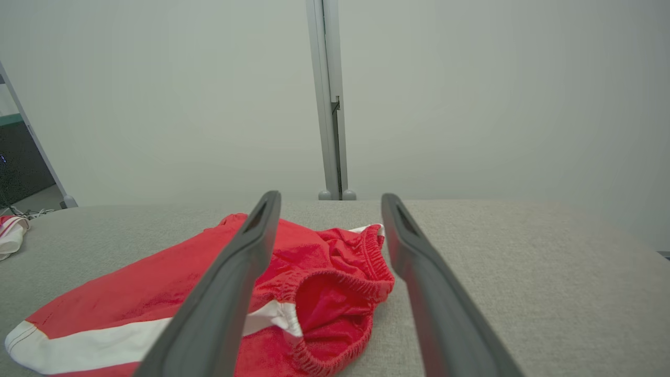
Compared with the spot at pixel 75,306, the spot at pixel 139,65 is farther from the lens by 16.4 inches.
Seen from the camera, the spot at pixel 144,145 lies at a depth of 29.6 inches.
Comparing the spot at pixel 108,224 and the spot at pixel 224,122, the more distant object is the spot at pixel 224,122.
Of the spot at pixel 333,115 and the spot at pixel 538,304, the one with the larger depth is the spot at pixel 333,115.
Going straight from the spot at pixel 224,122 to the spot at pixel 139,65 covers 10.3 inches.
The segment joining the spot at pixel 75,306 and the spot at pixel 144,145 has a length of 25.7 inches.
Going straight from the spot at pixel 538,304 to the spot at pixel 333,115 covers 21.6 inches.
